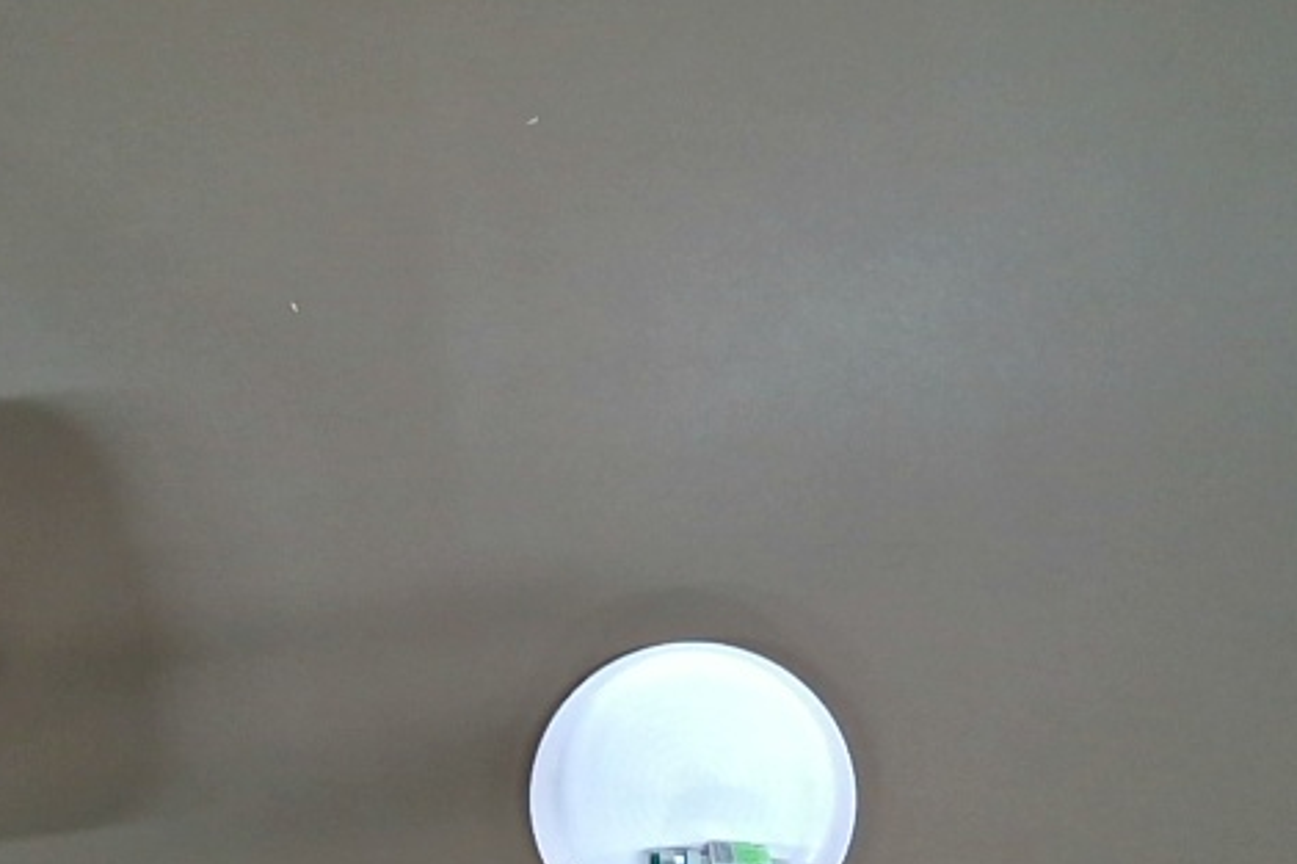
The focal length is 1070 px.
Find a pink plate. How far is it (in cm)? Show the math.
Location: (633, 760)
Edges: (528, 799), (856, 799)
Span in pixels = 856 - 528 = 328 px
Actual span ~ 18.6 cm
Distance from the camera = focal length * actual span / span in pixels = 1070 * 18.6 / 328 = 60.7 cm
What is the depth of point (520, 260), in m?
0.589
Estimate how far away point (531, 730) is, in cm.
62.0
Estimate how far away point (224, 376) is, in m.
0.602
